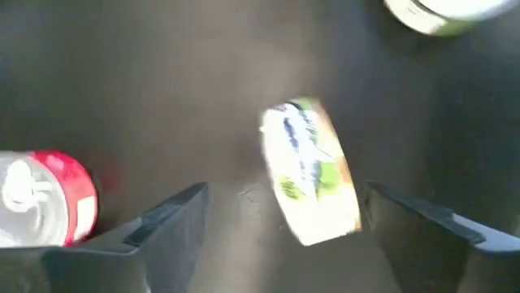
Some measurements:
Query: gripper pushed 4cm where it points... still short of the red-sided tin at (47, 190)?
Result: Yes
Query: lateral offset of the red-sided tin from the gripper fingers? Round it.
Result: Left: 17cm
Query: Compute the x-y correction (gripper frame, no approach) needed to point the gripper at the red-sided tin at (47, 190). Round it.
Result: Left: 17cm, down: 4cm
